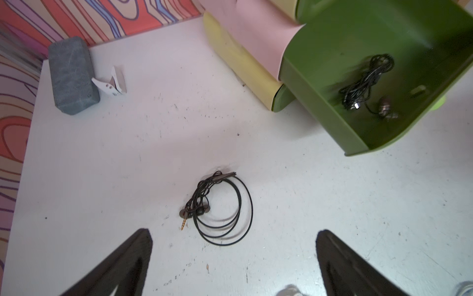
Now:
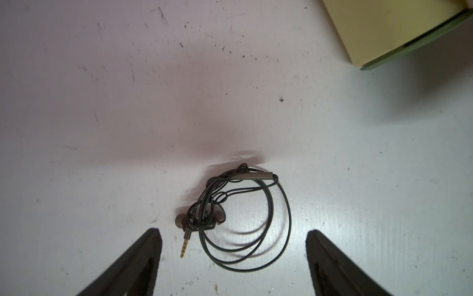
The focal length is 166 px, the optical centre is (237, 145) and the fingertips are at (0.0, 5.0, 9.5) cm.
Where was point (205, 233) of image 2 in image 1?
[197, 217]
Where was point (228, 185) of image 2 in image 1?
[210, 185]
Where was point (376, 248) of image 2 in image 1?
[321, 221]
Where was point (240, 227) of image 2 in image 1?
[221, 216]
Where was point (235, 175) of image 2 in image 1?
[213, 178]
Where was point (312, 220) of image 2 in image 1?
[268, 205]
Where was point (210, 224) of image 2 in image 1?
[200, 211]
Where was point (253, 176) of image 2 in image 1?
[224, 176]
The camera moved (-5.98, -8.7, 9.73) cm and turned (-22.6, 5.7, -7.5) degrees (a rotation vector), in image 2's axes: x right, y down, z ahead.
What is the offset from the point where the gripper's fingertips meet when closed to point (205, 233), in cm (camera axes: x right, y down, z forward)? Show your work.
Same point in image 1: (197, 217)
Lens distortion: small
With the camera's turn undone = (197, 217) rotated by (22.6, -5.7, 7.5) degrees = (178, 142)
Disparity in y = 142 − 233 = -91 px
Pixels from centre = 142 − 145 = -3 px
Depth = (focal length × move down − pixels from centre × move ahead) ÷ disparity = (166 × (-8.7) − (-3) × 9.73) ÷ (-91) = (-1444.2 − (-29.19)) ÷ (-91) = -1415.01 ÷ (-91) = 15.5 cm
Right of the camera ≈ -3.0 cm
Down from the camera ≈ 7.8 cm
Offset = (right, down, depth) − fingertips = (-3.0, 7.8, 15.5) − (0.0, 5.0, 9.5) = (-3.0, 2.8, 6.0) cm
Between the fingers? no
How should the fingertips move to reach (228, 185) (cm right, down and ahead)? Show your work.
Same point in image 1: (210, 185)
Lens distortion: small
With the camera's turn undone = (210, 185) rotated by (22.6, -5.7, 7.5) degrees = (192, 114)
Disparity in y = 114 − 185 = -71 px
Pixels from centre = 114 − 145 = -31 px
Depth = (focal length × move down − pixels from centre × move ahead) ÷ disparity = (166 × (-8.7) − (-31) × 9.73) ÷ (-71) = (-1444.2 − (-301.63)) ÷ (-71) = -1142.57 ÷ (-71) = 16.1 cm
Right of the camera ≈ -0.9 cm
Down from the camera ≈ 3.6 cm
Offset = (right, down, depth) − fingertips = (-0.9, 3.6, 16.1) − (0.0, 5.0, 9.5) = (-0.9, -1.4, 6.6) cm
Between the fingers? no
